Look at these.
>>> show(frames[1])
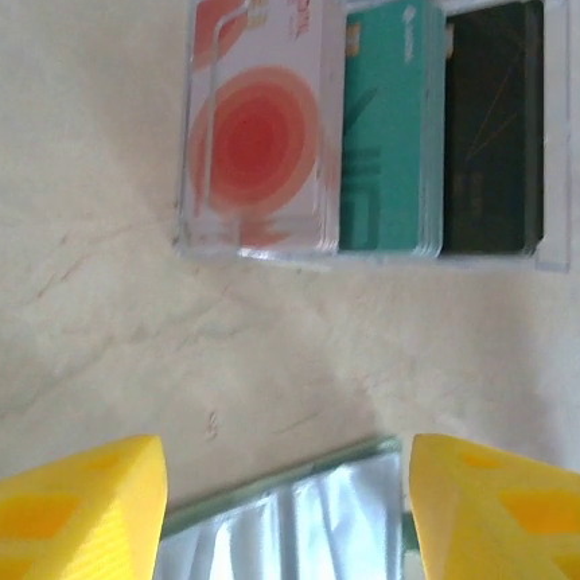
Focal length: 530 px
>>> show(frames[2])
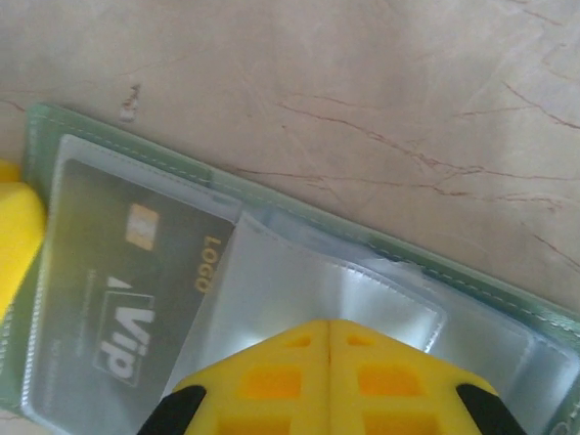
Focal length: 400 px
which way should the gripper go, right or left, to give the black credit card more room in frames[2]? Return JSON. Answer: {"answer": "right"}
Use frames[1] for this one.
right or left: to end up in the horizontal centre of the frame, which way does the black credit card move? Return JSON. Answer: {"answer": "left"}
